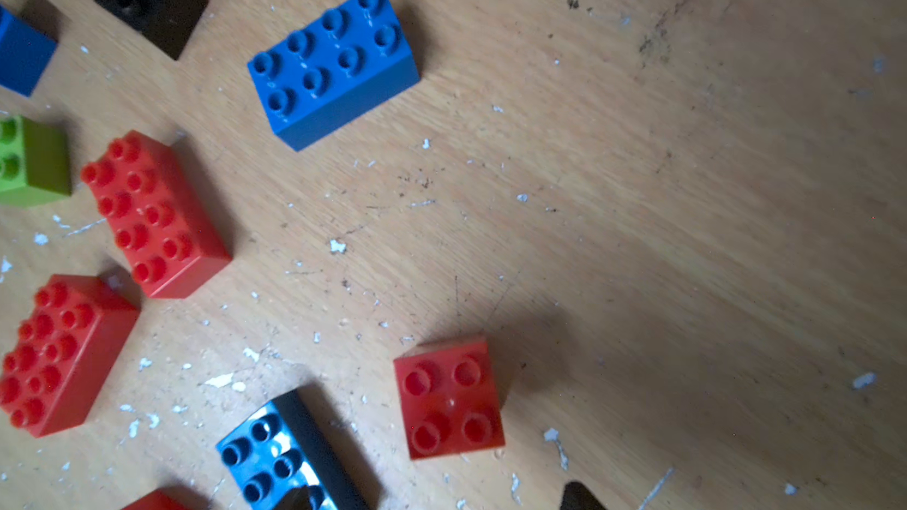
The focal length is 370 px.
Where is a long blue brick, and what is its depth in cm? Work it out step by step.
Location: (341, 64)
Endpoints: (264, 107), (401, 28)
Apparent size = sqrt((401 - 264)^2 + (107 - 28)^2) = 158 px
Physical size: about 5.9 cm
Depth = focal length * physical size / apparent size = 370 * 5.9 / 158 = 13.8 cm
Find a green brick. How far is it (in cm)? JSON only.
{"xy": [17, 171], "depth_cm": 16.6}
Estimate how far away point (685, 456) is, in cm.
14.0
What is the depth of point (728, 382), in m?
0.138
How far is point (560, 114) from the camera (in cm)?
14.8
